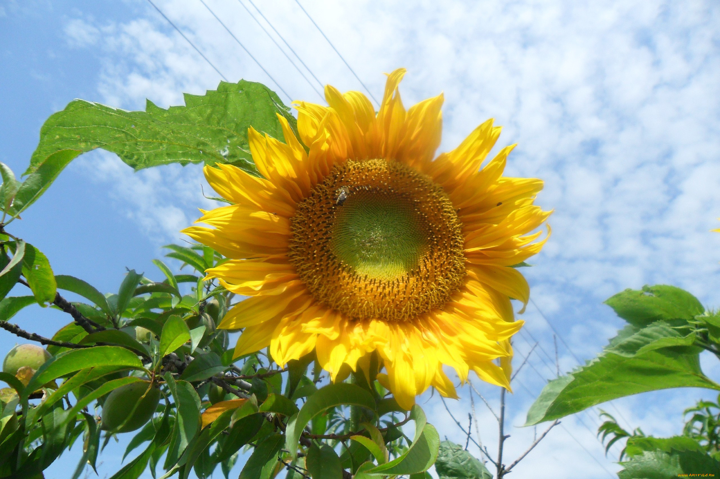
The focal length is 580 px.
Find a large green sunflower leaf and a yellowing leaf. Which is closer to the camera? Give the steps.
Large green sunflower leaf: pixel (153, 136), depth ≈ 46.9 cm
Yellowing leaf: pixel (220, 410), depth ≈ 40.8 cm
Compare the depths: 40.8 < 46.9
Closer to the camera: yellowing leaf
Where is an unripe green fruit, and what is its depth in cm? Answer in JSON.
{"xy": [130, 407], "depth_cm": 38.3}
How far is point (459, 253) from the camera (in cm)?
53.2
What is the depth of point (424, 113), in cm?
51.4
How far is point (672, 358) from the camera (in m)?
0.444
